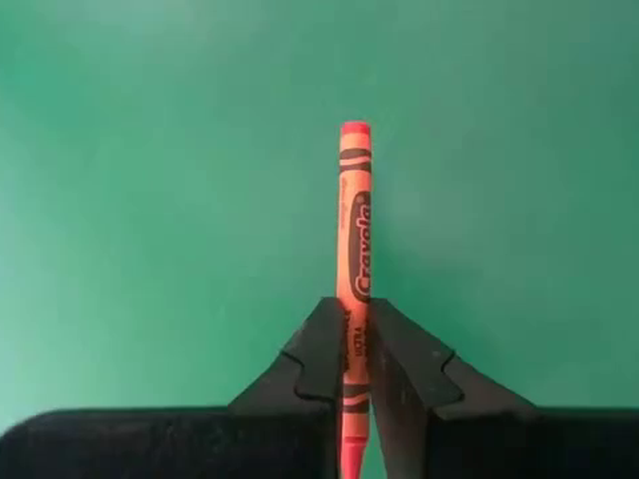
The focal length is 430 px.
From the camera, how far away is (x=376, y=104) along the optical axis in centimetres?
13.9

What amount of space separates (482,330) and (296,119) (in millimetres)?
89

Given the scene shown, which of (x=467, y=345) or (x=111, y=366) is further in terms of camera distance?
(x=111, y=366)

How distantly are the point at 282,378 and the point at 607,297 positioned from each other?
10.4 cm

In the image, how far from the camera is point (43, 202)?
0.16 m

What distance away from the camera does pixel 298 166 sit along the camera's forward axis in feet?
0.47

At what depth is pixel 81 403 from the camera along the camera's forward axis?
148mm

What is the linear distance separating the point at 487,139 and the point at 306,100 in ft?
0.19

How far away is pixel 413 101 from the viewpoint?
5.40 inches

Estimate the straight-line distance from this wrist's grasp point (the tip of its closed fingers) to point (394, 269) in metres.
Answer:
0.03

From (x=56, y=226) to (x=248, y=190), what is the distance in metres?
0.07

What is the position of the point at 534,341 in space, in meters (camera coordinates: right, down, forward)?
(0.062, 0.029, 0.124)

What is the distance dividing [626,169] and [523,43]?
0.159 feet

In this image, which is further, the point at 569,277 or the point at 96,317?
the point at 96,317

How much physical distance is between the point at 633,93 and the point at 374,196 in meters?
0.08

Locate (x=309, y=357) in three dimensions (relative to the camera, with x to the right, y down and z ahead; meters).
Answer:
(-0.002, 0.020, 0.073)

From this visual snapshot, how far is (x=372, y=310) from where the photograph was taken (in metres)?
0.10

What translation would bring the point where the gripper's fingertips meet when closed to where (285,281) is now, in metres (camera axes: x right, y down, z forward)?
(-0.020, -0.007, 0.030)

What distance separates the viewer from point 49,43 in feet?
0.55

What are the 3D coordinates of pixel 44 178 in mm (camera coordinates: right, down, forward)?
(-103, -23, 160)

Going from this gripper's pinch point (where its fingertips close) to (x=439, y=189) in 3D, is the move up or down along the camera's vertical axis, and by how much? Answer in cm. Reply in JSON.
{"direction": "up", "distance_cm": 3.5}

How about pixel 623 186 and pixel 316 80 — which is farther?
pixel 316 80

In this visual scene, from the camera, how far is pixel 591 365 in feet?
0.40

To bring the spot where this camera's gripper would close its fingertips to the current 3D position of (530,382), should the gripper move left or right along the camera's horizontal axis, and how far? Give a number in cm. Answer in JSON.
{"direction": "right", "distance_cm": 5.1}

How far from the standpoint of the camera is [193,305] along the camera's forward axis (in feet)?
0.47
